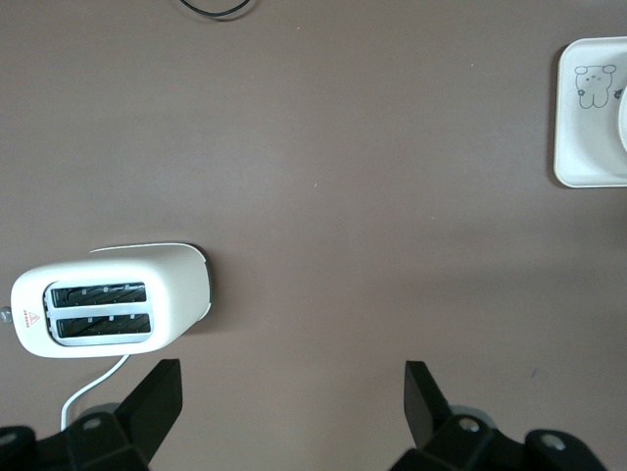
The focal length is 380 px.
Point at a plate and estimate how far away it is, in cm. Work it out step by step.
Position in the image: (591, 117)
Opposite edges: (590, 38), (590, 186)
Apparent size = 186 - 38 = 148 px
Real size ≈ 22.2 cm
Distance = focal length × real size / apparent size = 380 × 22.2 / 148 = 57.0 cm
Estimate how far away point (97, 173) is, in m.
0.633
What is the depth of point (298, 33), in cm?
59.4
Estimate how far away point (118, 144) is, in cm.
62.6
